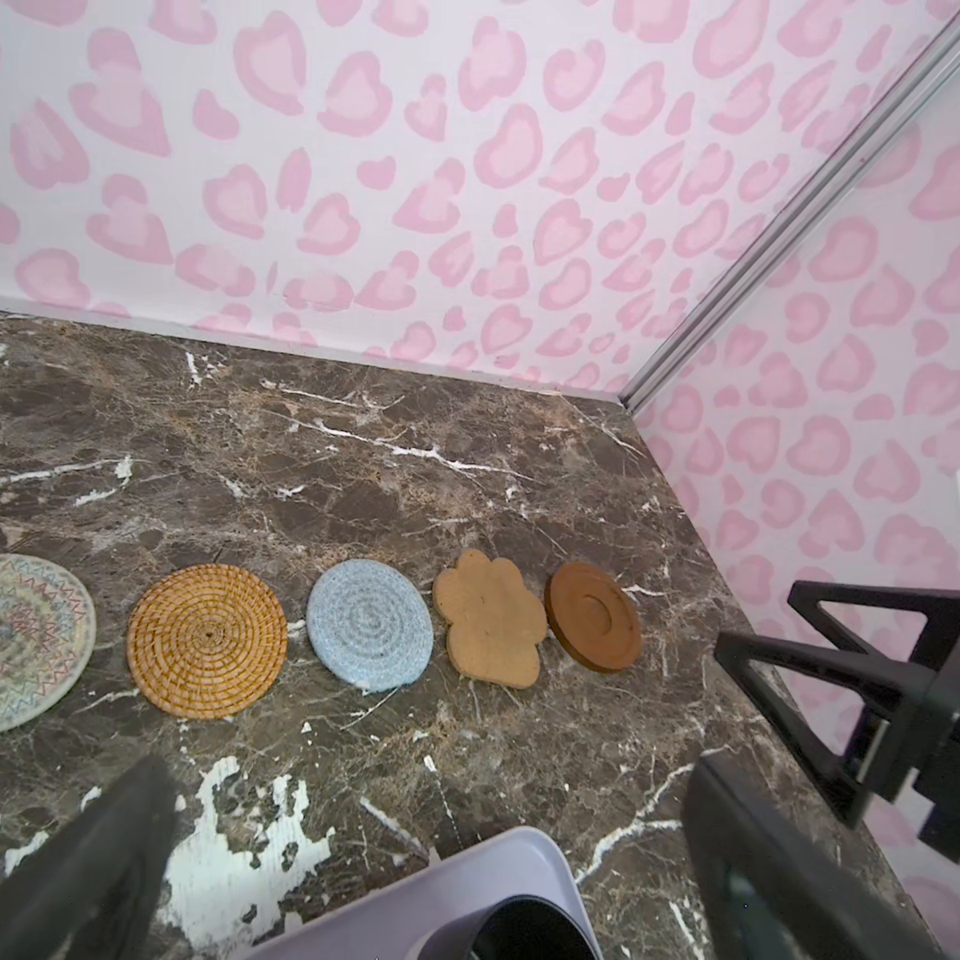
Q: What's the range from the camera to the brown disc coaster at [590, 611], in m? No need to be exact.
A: ~0.54 m.
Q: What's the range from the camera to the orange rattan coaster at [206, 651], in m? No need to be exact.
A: ~0.37 m.
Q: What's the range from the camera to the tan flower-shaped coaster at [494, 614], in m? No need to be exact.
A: ~0.49 m.
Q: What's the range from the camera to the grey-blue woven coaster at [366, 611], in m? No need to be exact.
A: ~0.44 m.
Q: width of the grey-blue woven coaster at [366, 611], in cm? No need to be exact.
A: ~10 cm.
